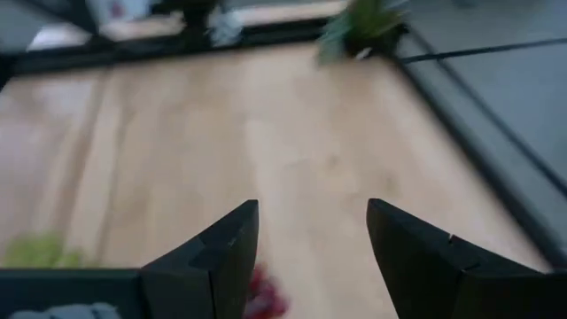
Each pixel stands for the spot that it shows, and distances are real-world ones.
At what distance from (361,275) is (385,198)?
4.24 inches

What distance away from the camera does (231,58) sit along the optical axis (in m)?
0.570

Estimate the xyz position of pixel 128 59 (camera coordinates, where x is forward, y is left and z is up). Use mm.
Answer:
(550, 305, 196)

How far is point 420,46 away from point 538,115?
2.902 feet

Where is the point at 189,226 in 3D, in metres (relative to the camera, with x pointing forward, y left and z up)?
(0.346, 0.116, -0.080)

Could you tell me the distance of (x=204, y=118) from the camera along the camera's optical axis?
46.2 cm

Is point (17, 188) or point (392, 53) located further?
point (392, 53)

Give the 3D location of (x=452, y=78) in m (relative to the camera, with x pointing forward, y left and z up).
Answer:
(1.887, -1.115, 0.549)

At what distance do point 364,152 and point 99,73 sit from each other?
1.682ft

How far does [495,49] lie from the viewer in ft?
6.893

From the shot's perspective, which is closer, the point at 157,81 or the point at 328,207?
the point at 328,207

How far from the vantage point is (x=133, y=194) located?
37.4cm

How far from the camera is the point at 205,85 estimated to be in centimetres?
51.6

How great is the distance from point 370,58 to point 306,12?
0.212 metres

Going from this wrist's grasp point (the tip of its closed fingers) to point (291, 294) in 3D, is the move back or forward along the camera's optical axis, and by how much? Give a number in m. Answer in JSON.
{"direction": "forward", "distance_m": 0.189}

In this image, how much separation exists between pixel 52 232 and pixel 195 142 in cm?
20.6

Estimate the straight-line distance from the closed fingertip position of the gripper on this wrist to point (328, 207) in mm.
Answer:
259

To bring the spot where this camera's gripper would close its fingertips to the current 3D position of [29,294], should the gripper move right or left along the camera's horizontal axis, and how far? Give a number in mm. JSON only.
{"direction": "left", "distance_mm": 42}

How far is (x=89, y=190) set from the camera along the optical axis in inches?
14.87

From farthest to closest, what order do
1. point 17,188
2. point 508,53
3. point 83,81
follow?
1. point 508,53
2. point 83,81
3. point 17,188

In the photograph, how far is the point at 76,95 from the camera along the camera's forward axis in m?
0.502

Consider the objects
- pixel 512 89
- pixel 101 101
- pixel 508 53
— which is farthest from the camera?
pixel 508 53

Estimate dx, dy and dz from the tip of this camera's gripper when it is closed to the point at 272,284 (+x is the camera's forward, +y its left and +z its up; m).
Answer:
(0.171, 0.023, -0.103)

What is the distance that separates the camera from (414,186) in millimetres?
380

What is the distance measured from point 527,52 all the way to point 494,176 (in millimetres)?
2413

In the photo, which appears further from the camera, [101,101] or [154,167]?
[101,101]

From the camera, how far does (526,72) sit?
6.330 ft
